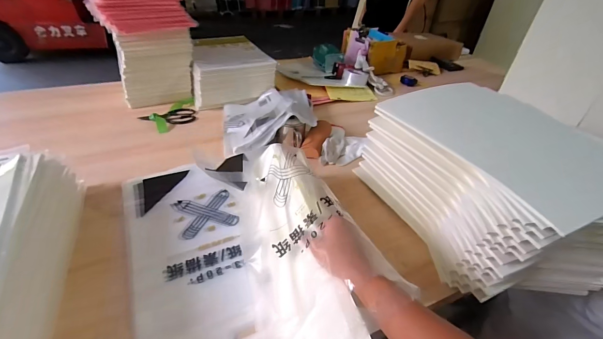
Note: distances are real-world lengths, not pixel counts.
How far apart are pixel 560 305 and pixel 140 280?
3.489 feet

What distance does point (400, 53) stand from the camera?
133.9 cm

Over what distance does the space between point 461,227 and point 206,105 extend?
2.767 ft

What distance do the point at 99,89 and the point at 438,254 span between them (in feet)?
3.780

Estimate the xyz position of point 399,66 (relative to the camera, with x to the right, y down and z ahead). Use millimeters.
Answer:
(457, -484, 1388)

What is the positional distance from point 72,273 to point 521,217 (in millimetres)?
716

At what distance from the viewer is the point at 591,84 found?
0.951 m

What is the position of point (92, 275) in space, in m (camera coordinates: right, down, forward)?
(-0.364, 0.184, 0.517)

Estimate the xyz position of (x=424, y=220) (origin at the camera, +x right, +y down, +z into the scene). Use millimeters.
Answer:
(259, 107, 624)

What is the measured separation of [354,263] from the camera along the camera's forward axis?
1.247 feet

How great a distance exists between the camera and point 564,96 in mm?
1032

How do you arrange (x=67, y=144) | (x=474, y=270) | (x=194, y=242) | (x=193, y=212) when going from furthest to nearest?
(x=67, y=144) → (x=193, y=212) → (x=194, y=242) → (x=474, y=270)

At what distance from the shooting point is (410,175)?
0.643 metres

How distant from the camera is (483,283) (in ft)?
1.678

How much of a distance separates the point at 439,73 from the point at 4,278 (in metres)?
1.582

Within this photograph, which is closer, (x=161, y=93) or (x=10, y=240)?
(x=10, y=240)

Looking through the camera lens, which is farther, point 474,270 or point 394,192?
point 394,192

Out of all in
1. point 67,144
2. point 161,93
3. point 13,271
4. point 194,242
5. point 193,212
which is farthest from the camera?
point 161,93

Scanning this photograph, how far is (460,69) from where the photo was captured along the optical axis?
150.4 cm

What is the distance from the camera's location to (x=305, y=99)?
100.0 cm

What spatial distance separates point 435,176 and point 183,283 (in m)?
0.512

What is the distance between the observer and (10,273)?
38.6cm

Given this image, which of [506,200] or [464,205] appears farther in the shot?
[464,205]
